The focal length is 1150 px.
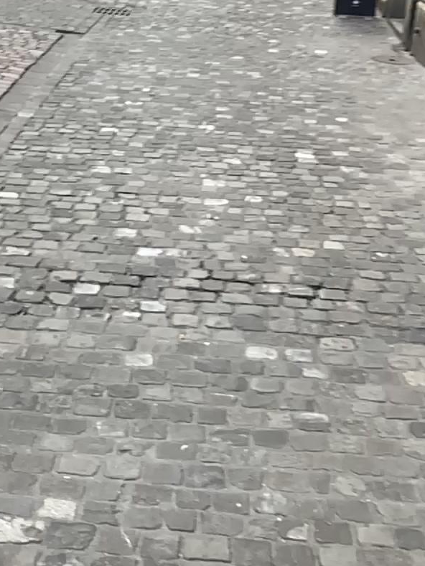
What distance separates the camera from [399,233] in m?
4.59

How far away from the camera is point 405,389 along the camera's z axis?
3.23 meters

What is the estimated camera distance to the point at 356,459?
2.84 metres

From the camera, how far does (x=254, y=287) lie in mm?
3905

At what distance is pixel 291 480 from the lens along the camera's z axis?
2719 mm

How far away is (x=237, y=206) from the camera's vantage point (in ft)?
15.6

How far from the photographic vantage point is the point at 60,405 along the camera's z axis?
9.84 feet
